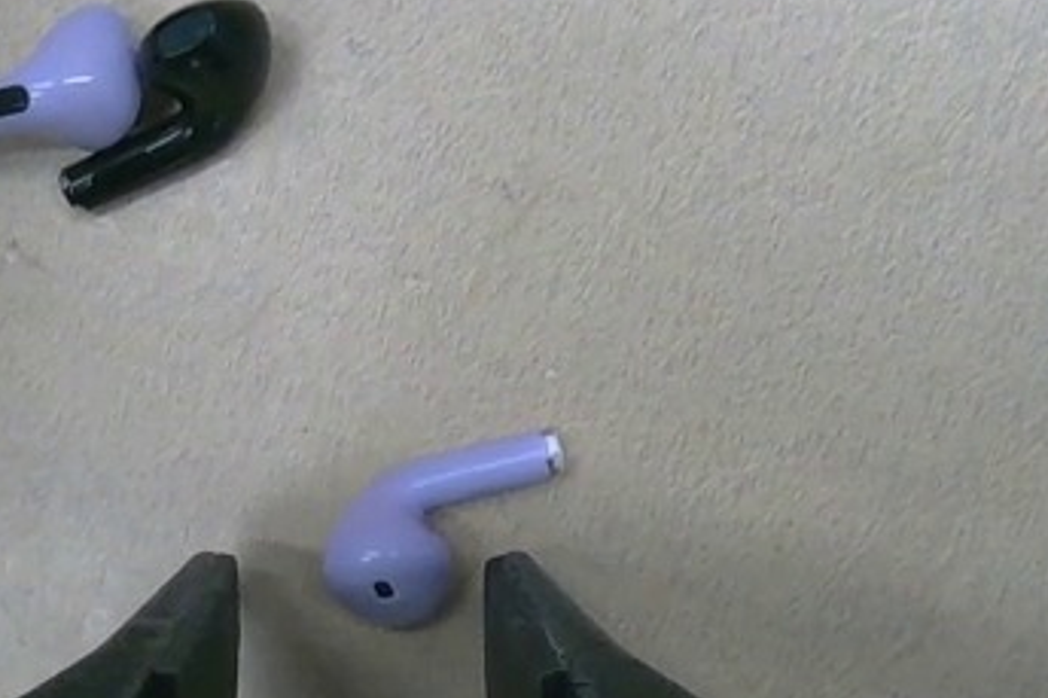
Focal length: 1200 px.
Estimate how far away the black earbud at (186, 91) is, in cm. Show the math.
Physical size ≈ 2.8 cm
Opposite edges: (123, 197), (241, 2)
Size in pixels = √((241 − 123)² + (197 − 2)²) = 228 px
Depth = focal length × physical size / size in pixels = 1200 × 2.8 / 228 = 14.7 cm
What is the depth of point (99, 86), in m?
0.14
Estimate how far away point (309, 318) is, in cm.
15.0
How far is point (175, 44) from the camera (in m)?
0.13
